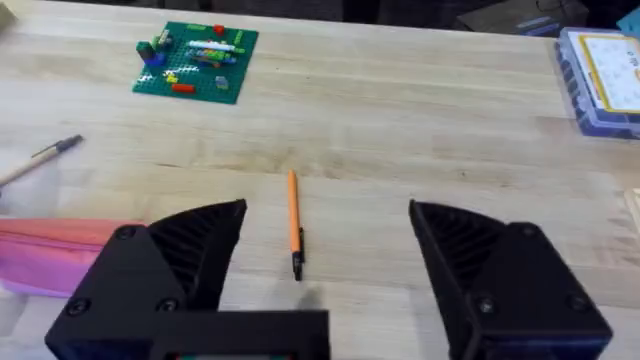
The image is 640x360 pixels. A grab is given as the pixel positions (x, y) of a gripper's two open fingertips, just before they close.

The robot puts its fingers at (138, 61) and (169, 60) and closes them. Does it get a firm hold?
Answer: Yes

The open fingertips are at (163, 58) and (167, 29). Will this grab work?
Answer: No

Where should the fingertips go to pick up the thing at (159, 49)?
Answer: [[135, 52], [172, 65]]

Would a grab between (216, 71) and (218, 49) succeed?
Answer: Yes

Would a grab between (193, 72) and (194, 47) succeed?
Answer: Yes

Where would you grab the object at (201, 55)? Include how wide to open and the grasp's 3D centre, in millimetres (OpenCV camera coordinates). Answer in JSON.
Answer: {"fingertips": [[222, 78], [236, 43]], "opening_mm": 79, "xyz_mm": [-152, -184, 585]}

